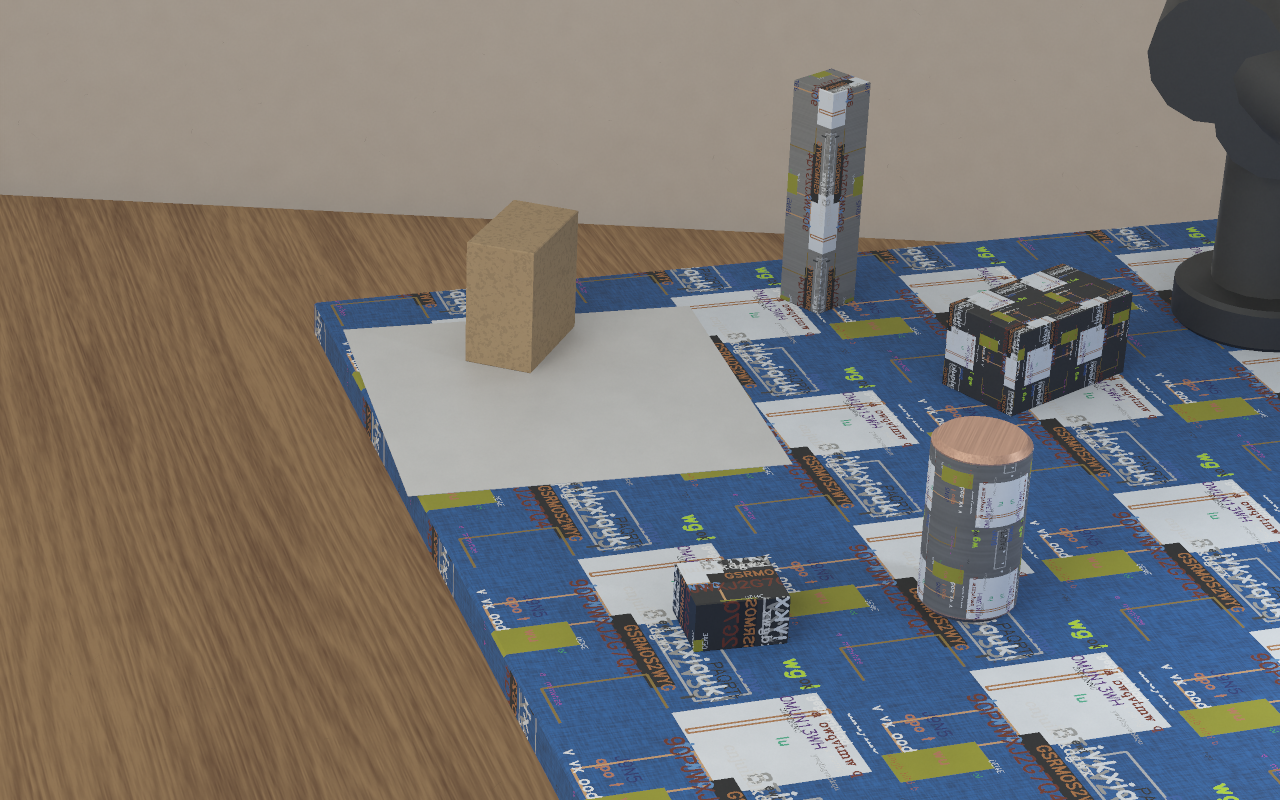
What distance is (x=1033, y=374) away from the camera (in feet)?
7.150

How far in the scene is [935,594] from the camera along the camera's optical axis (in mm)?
1899

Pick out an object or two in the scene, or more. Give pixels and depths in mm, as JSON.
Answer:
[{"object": "can", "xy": [974, 518], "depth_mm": 1863}]

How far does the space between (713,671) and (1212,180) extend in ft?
9.499

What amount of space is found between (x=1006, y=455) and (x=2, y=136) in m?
3.044

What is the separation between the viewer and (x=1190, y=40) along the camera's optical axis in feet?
7.297

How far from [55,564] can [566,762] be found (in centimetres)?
195.8

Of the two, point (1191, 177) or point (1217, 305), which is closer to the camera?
point (1217, 305)

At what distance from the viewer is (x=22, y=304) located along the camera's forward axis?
4.260m

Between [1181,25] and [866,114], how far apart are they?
0.830 feet

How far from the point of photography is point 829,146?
7.456ft

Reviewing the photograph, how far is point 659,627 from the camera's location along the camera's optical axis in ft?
6.166

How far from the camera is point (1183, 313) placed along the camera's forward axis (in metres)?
2.335

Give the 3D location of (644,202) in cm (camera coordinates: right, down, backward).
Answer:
(0.7, -31.3, -460.3)

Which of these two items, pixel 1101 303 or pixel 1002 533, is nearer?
pixel 1002 533

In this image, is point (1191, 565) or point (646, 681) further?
point (1191, 565)

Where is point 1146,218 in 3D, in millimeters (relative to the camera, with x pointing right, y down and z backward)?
(799, -286, -4584)

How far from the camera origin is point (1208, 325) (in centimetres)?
231.2
